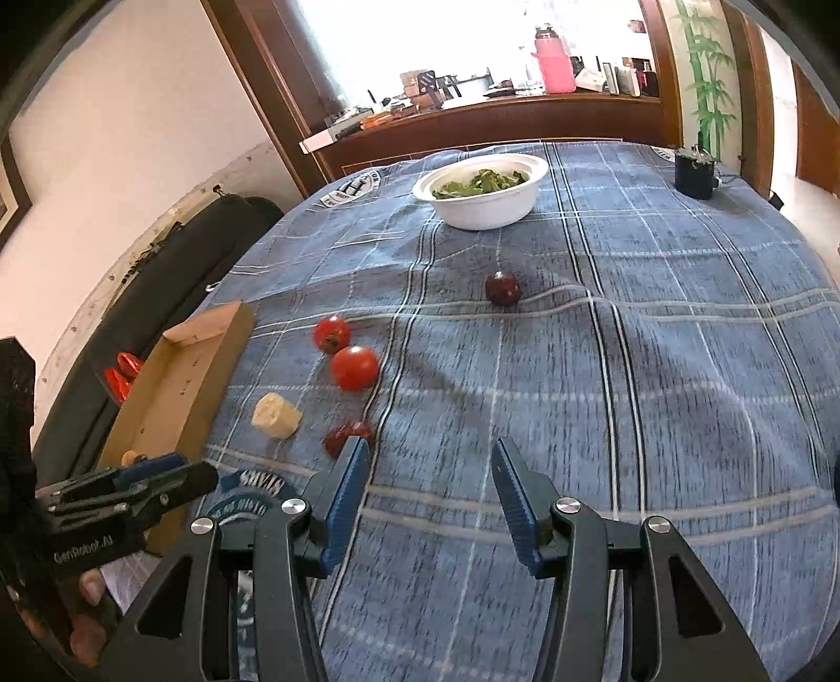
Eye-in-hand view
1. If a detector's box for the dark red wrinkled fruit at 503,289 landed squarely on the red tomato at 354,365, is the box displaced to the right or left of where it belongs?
left
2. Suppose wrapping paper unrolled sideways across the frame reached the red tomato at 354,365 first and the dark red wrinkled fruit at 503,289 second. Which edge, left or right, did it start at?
left
